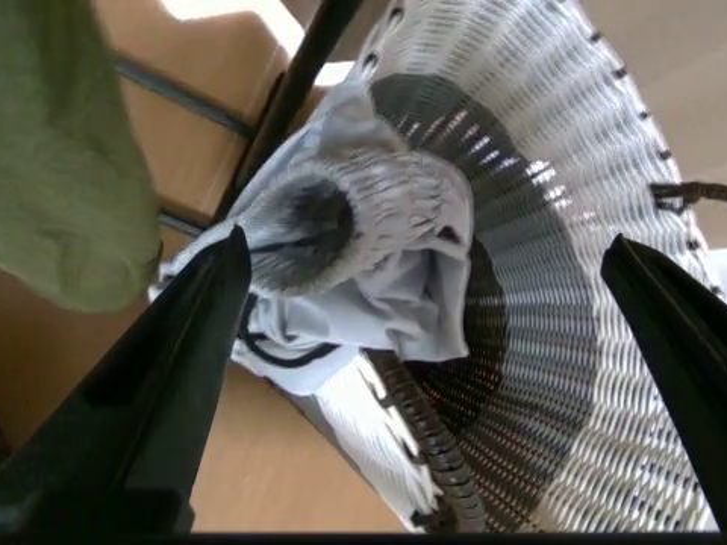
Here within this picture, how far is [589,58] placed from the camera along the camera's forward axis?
407 mm

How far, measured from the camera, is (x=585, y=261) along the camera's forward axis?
529 mm

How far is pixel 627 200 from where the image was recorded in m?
0.45

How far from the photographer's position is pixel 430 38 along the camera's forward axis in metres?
0.46

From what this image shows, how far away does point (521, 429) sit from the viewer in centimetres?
58.6

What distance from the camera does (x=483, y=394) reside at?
67.2cm

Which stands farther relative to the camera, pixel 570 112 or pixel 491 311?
pixel 491 311

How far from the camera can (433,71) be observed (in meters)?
0.50

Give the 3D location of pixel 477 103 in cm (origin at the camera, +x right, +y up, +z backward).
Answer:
(12.5, 18.4, -52.8)

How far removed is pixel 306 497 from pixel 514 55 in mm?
580

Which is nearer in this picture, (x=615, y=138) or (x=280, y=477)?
(x=615, y=138)

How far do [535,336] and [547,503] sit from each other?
0.21 meters

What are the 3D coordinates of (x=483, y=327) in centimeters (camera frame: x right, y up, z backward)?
(17.5, -8.0, -69.9)

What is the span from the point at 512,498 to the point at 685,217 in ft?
1.13

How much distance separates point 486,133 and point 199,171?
356 millimetres

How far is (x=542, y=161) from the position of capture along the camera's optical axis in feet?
1.72

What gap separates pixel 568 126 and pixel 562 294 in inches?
8.10

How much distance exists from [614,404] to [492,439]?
0.17 m

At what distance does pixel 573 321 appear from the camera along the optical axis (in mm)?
567

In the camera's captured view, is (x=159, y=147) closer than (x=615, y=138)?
No

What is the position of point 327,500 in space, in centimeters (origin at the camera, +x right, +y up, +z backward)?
(-4.7, -31.0, -66.6)
